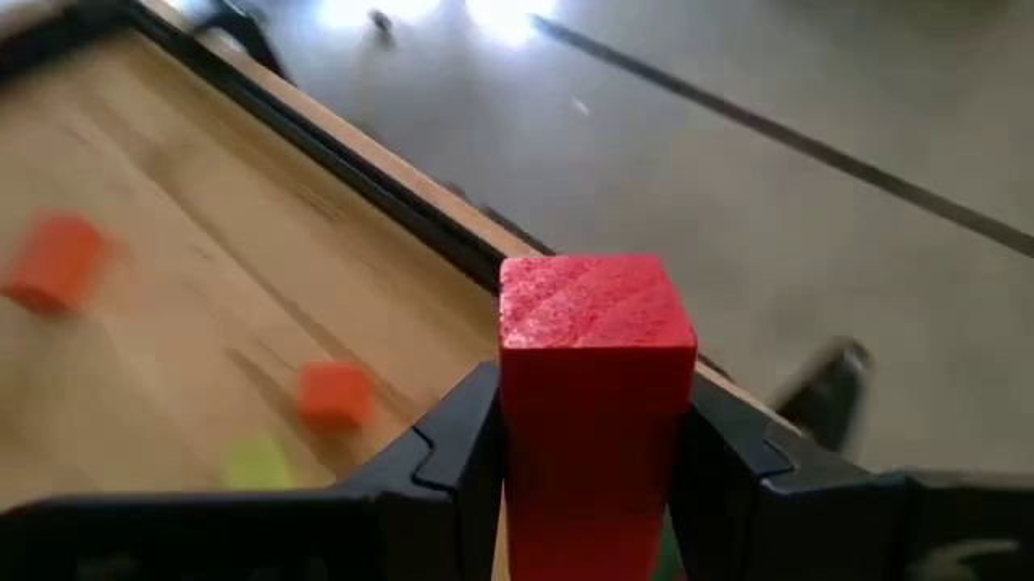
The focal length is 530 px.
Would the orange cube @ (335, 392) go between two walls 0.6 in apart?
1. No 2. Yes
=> 1. No
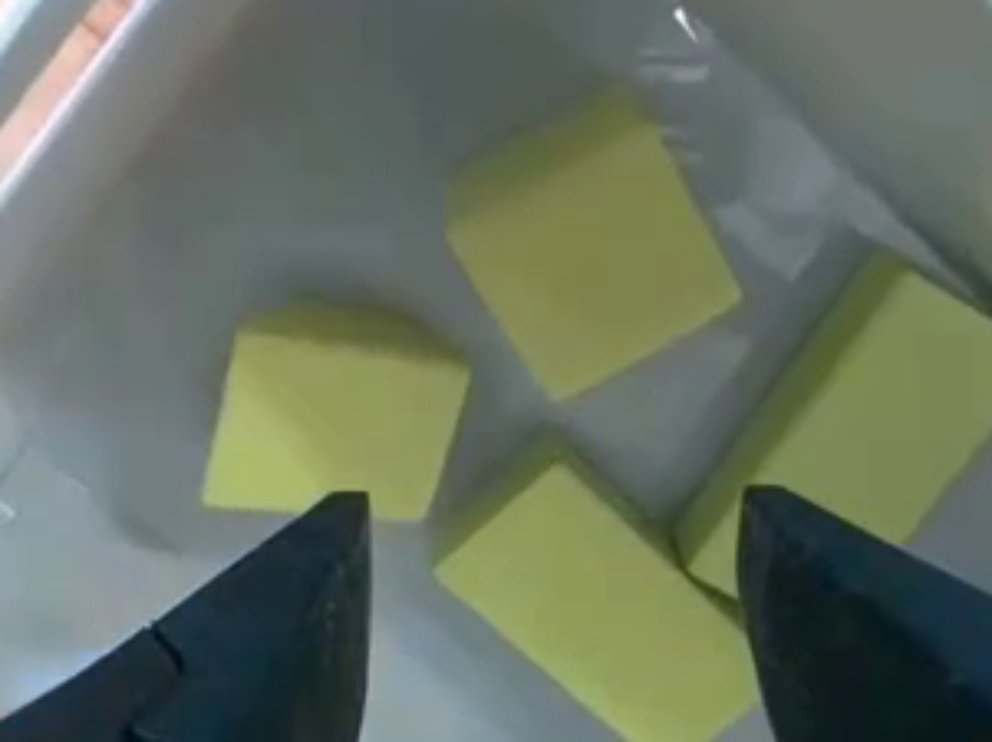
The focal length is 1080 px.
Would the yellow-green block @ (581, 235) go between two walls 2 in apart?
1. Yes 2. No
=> 1. Yes
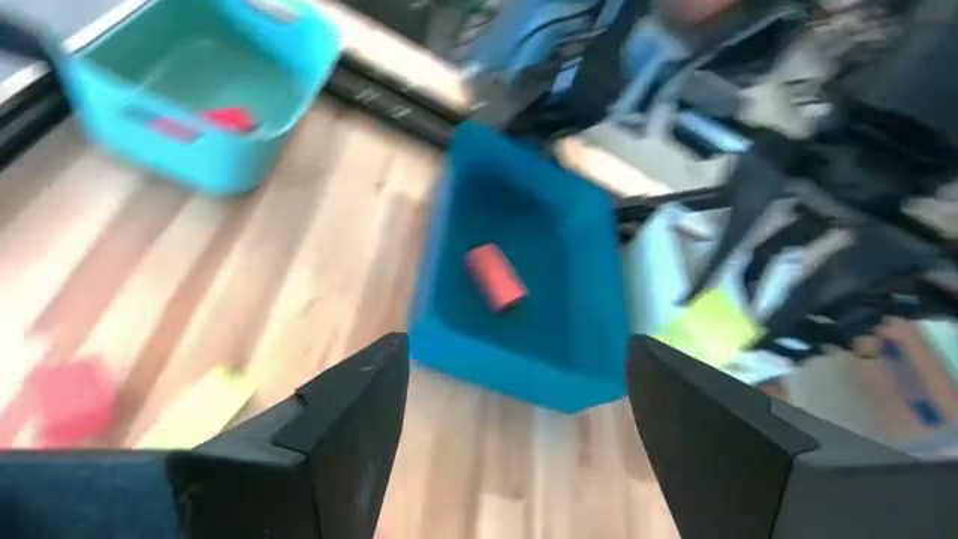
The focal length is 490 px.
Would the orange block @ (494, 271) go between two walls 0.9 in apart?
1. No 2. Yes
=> 1. No
